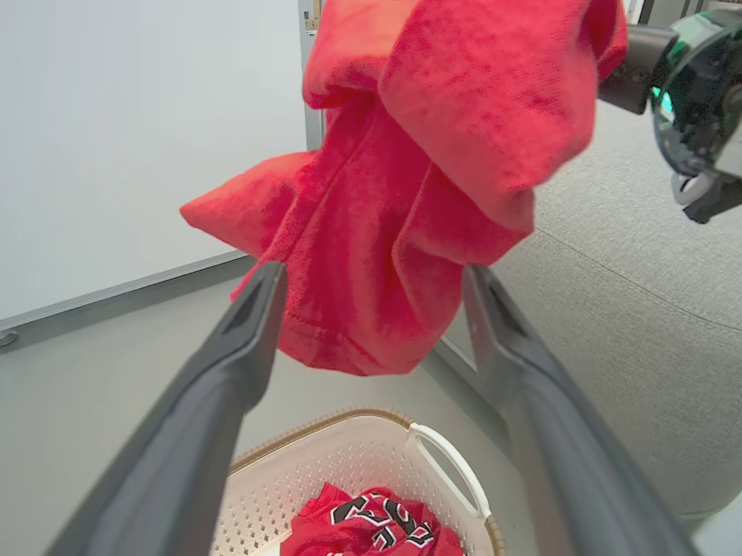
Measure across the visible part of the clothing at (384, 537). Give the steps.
Physical size ≈ 17.4 cm
Edge pixels: (288, 537), (457, 537)
Apparent size = 457 - 288 = 169 px
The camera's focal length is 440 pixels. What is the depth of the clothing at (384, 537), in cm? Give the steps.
Depth = focal length * physical size / apparent size = 440 * 17.4 / 169 = 45.3 cm
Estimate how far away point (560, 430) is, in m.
0.066
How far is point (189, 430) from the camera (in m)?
0.064
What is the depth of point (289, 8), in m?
0.729
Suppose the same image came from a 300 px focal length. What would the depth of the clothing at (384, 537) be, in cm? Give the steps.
Depth = focal length * physical size / apparent size = 300 * 17.4 / 169 = 30.9 cm
